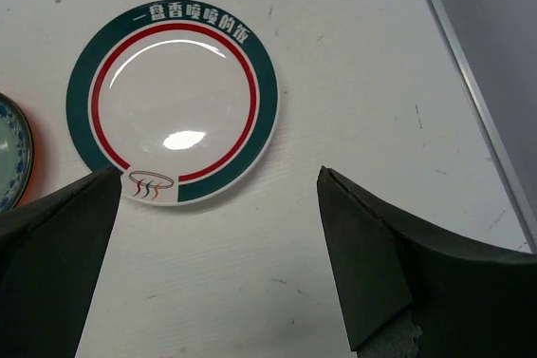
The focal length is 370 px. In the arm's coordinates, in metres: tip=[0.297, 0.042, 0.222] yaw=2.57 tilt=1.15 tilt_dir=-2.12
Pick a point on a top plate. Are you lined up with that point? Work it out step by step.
Top plate: at (173, 101)
Spot straight below the gripper: (237, 209)
Error right in the image ≈ -0.062 m
Error up in the image ≈ 0.102 m
Image right, in the arm's axes = (cos(yaw), sin(yaw)) = (cos(2.57), sin(2.57)) = (-0.841, 0.541)
Image up, in the arm's axes = (-sin(yaw), cos(yaw)) = (-0.541, -0.841)
Move = error right × image right + error up × image up = -0.062 × (-0.841, 0.541) + 0.102 × (-0.541, -0.841) = (-0.003, -0.119) m
Goal = tip + move = (0.297, 0.042) + (-0.003, -0.119) = (0.294, -0.077) m
Length of the move = √((-0.003)² + (-0.119)²) = 0.119 m
Lined up (within 0.02 m)? 0.119 ≥ 0.02, so no
